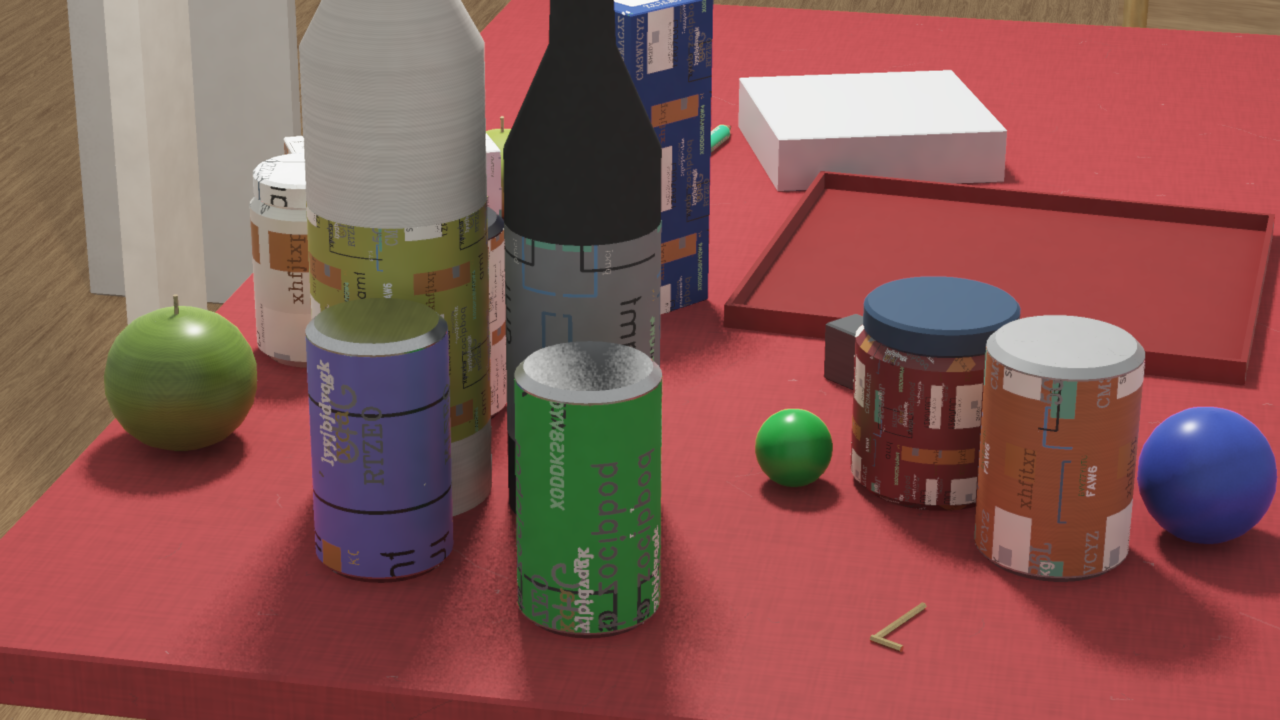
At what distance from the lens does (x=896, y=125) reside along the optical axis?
1767 mm

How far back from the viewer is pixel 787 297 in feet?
5.120

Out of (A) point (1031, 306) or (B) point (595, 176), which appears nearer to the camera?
(B) point (595, 176)

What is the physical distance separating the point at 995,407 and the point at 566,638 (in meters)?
0.229

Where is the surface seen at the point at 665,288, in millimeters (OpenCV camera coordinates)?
(15, -43, 1536)

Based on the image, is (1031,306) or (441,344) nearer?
(441,344)

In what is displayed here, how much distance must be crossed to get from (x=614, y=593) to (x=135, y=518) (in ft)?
0.885

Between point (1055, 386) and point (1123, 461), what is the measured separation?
0.185 ft

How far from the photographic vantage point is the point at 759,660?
45.39 inches

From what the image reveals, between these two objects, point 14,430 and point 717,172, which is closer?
point 717,172

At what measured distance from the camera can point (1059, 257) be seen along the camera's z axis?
5.341 feet

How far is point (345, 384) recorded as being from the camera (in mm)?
1179

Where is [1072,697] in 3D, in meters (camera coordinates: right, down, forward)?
(0.188, 0.147, 1.124)

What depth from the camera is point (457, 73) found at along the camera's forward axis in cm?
120.6

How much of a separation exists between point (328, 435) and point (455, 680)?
0.450 feet

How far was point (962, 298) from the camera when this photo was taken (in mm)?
1297

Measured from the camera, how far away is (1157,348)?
1.489 meters

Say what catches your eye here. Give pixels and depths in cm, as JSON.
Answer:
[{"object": "ball", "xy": [1207, 475], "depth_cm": 122.5}]
